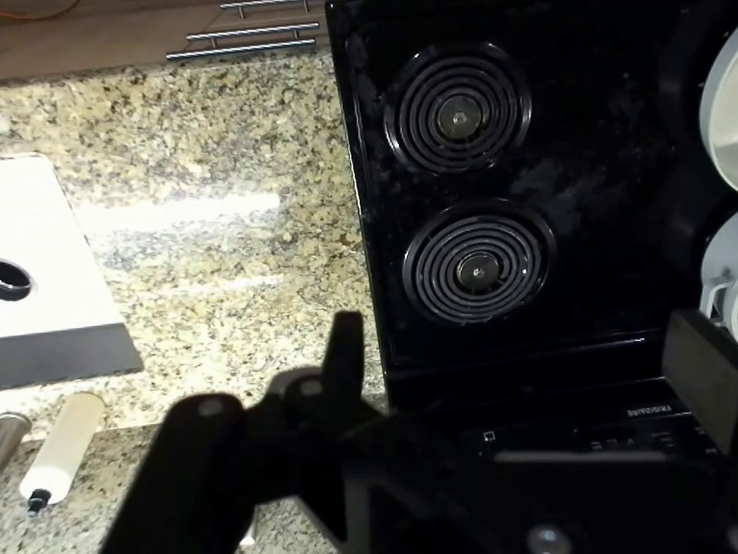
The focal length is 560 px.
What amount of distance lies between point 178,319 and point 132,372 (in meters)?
0.142

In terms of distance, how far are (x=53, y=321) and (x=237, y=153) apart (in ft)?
1.360

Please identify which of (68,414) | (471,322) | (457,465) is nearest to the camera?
(457,465)

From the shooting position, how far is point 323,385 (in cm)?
11.6

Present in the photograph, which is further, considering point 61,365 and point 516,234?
point 61,365

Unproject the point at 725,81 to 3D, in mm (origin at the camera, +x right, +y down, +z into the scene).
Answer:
(426, -233, 644)

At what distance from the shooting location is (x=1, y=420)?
3.327 ft

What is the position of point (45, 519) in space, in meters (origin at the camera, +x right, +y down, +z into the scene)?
(-0.500, 0.378, 0.919)

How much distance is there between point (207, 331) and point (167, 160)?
292 millimetres

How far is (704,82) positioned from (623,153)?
0.418 feet

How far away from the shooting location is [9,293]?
0.887 m

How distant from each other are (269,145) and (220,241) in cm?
16.9

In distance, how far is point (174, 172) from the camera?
2.582 ft

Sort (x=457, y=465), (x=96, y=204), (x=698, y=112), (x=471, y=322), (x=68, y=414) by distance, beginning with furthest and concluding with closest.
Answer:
1. (x=68, y=414)
2. (x=471, y=322)
3. (x=96, y=204)
4. (x=698, y=112)
5. (x=457, y=465)

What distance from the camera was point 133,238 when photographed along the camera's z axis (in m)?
0.839

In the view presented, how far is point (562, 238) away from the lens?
2.674 feet

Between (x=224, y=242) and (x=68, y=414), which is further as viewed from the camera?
(x=68, y=414)

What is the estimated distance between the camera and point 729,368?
123 mm

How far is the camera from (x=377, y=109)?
27.56 inches

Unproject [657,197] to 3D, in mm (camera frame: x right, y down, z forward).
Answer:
(416, -115, 784)

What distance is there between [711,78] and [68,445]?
106.7 cm

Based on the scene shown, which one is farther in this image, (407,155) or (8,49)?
(8,49)

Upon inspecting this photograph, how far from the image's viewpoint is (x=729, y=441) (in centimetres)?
12.4
